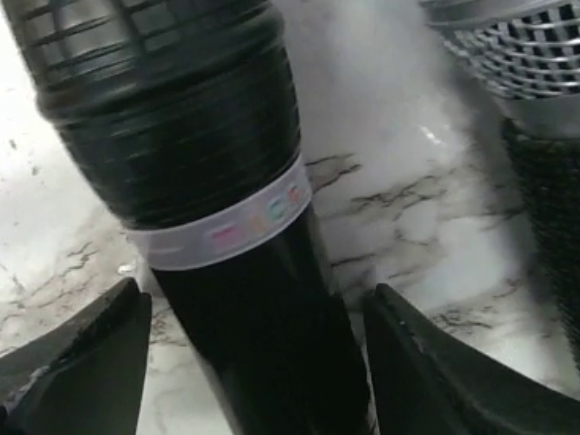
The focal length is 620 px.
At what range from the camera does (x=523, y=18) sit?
3.41 inches

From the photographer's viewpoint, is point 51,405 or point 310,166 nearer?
point 51,405

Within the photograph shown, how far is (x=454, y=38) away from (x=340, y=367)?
0.221 feet

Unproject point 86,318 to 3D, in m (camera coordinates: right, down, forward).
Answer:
(-0.039, 0.019, 0.117)

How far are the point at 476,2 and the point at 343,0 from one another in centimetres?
4.4

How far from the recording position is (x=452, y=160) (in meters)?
0.139

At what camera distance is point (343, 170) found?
0.141 m

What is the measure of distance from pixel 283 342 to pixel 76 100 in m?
0.057

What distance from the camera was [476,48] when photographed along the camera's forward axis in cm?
9.5

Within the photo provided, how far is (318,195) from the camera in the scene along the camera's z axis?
14.4cm

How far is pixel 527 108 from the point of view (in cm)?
10.0

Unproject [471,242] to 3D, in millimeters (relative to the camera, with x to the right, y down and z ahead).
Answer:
(43, 6, 146)

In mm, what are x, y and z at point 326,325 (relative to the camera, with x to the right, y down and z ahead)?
(7, 21, 122)

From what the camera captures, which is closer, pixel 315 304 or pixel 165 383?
pixel 315 304

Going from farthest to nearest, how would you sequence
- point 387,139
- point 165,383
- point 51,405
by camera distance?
point 165,383
point 387,139
point 51,405

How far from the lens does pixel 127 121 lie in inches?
3.63

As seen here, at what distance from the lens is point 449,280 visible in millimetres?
150

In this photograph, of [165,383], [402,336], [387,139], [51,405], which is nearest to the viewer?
[51,405]

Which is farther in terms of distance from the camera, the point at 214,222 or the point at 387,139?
the point at 387,139

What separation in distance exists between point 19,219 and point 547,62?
4.80 inches

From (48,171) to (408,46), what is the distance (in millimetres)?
87

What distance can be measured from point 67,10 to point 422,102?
0.077m

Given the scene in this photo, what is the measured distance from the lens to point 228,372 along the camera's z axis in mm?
121
